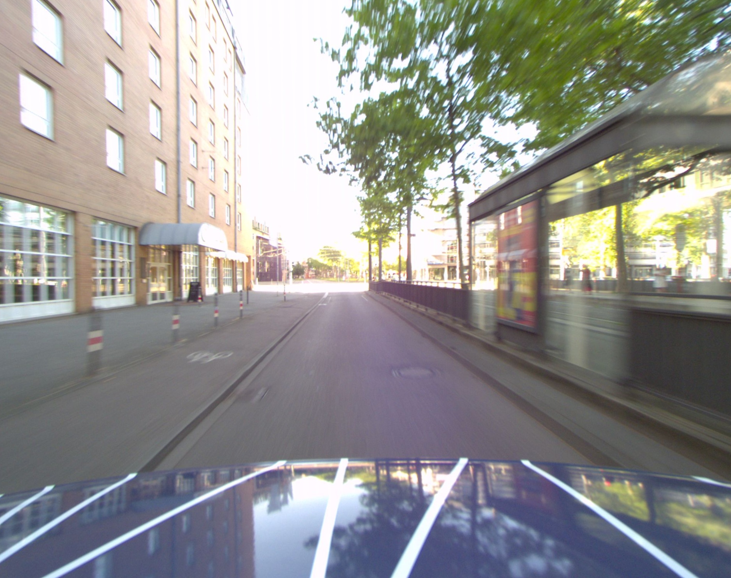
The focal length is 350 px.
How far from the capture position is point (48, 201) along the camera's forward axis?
10.8 m

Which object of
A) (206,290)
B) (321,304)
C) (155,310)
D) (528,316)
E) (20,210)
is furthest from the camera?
(206,290)

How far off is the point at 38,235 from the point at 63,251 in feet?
4.60

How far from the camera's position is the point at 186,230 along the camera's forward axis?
16.4m

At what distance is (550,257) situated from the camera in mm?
4653

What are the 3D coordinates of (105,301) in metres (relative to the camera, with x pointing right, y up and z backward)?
(-10.83, -0.53, -13.99)

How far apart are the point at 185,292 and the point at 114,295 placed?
5362 mm

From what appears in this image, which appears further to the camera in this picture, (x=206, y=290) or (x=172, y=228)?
(x=206, y=290)

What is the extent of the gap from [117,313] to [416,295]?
1224cm

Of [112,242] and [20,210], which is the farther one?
[112,242]

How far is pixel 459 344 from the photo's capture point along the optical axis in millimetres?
7514

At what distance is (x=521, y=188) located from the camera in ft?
17.0

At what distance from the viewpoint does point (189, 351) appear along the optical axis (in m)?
7.60

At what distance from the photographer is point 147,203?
1670 centimetres

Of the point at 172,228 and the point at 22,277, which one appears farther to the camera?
the point at 172,228

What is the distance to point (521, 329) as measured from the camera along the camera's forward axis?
16.7 feet

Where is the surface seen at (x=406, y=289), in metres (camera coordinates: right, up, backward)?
(1.67, 0.01, -14.88)

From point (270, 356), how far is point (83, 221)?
10.5 meters

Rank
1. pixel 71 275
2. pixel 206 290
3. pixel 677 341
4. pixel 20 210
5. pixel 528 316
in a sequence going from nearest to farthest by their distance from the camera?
pixel 677 341 → pixel 528 316 → pixel 20 210 → pixel 71 275 → pixel 206 290

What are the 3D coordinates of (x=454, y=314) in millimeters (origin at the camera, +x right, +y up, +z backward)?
(2047, -607, -8441)

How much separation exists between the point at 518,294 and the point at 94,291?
15361mm

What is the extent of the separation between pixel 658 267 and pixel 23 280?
26.5 m

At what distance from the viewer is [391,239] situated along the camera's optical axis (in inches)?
1311
